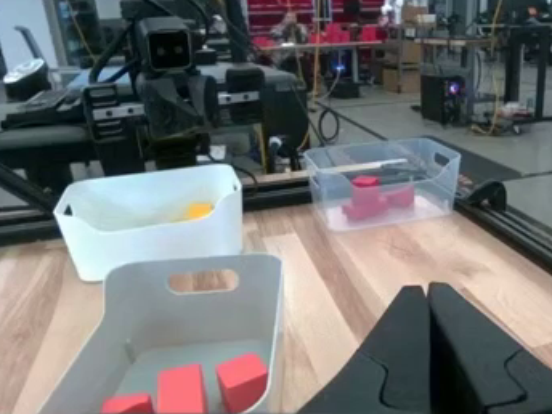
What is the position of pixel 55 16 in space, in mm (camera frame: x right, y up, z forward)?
(-1840, 1620, 4851)

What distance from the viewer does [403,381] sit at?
2.51 inches

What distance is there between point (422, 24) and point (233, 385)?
491.9 cm

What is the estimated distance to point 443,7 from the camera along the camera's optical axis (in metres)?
4.75

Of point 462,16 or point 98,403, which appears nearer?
point 98,403

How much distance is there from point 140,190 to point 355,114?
4.68m

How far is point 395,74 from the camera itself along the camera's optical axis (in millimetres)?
5226

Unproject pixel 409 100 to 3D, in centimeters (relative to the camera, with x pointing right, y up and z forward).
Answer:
(145.2, 115.5, 548.2)

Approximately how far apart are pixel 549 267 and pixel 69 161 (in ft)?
3.06

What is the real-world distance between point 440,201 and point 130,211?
1.313 ft

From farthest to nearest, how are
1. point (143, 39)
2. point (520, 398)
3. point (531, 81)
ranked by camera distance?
point (531, 81) → point (143, 39) → point (520, 398)

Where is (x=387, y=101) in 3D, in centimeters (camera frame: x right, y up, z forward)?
(122.4, 114.7, 557.4)

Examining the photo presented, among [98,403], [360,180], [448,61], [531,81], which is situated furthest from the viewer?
[448,61]

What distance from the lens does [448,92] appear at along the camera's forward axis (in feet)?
15.55

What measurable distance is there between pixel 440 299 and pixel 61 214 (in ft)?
1.79

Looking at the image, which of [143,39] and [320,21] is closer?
[143,39]

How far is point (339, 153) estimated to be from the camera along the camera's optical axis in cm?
80.5

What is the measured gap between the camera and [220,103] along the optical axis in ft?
1.91

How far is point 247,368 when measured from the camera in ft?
1.20

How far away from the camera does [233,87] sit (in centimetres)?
58.9

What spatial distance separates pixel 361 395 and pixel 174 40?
21.83 inches

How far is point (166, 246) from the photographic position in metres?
0.59

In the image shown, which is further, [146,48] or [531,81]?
[531,81]
